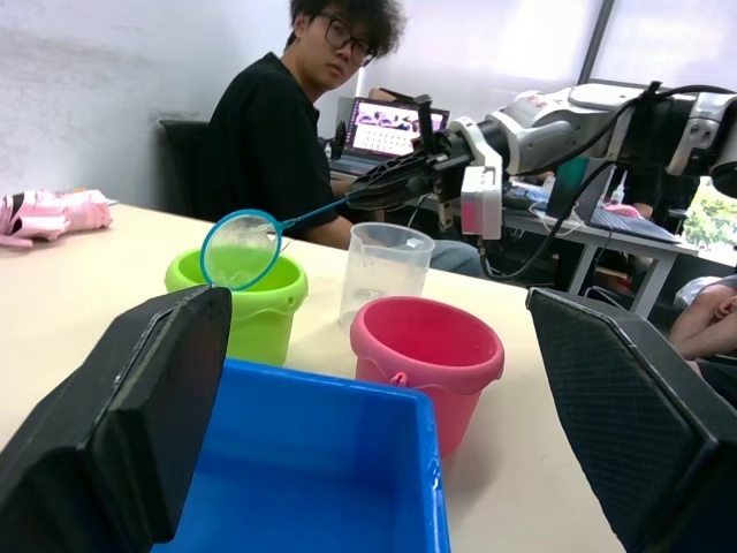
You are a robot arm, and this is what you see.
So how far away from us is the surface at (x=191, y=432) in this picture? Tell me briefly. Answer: The z-distance from the camera to the surface at (x=191, y=432) is 7.6 cm.
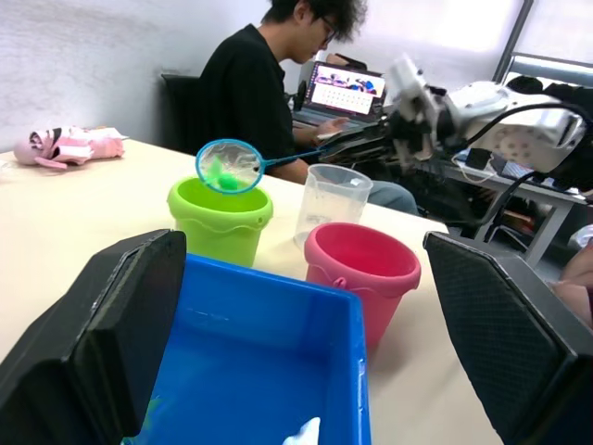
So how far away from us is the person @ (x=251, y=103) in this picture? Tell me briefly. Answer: The z-distance from the camera to the person @ (x=251, y=103) is 89.3 cm.
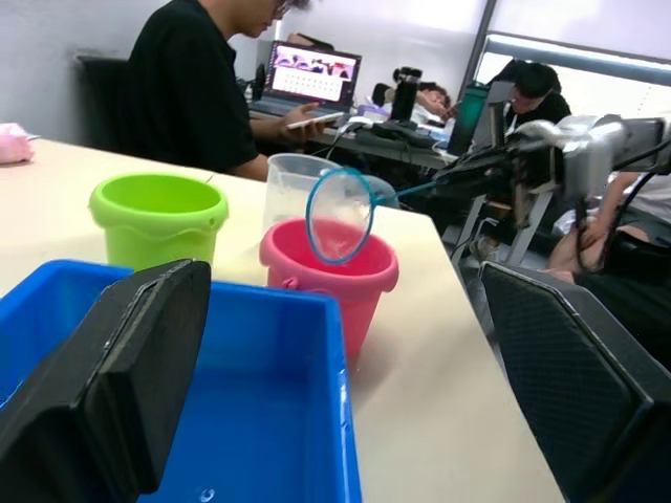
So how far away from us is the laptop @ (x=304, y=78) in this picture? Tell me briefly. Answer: The z-distance from the camera to the laptop @ (x=304, y=78) is 144.8 cm.
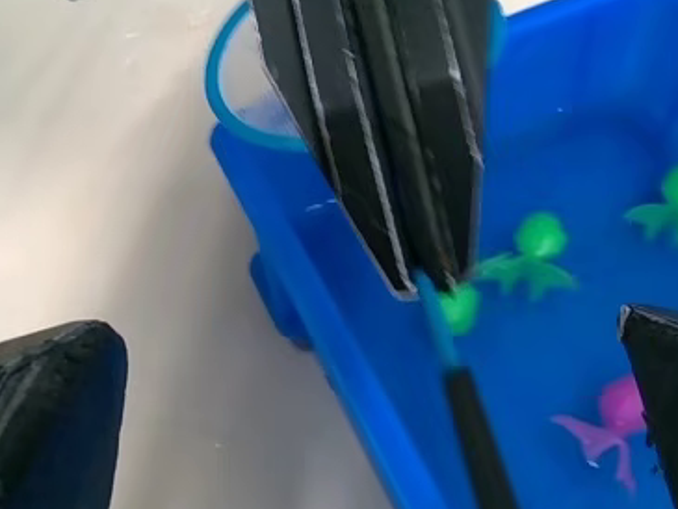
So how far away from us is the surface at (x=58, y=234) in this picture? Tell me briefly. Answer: The z-distance from the camera to the surface at (x=58, y=234) is 34.8 cm.
